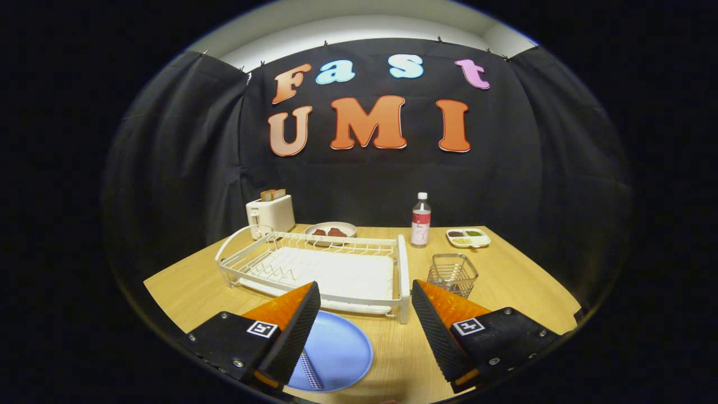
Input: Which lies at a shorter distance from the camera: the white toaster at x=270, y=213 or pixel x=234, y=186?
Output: the white toaster at x=270, y=213
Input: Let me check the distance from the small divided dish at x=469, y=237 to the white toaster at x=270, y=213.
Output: about 704 mm
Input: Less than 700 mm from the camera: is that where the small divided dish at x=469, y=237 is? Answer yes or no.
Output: yes
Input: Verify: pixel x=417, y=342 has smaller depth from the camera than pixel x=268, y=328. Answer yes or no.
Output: no
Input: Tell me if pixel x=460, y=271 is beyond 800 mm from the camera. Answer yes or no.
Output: no
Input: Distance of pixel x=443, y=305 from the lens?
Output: about 95 mm
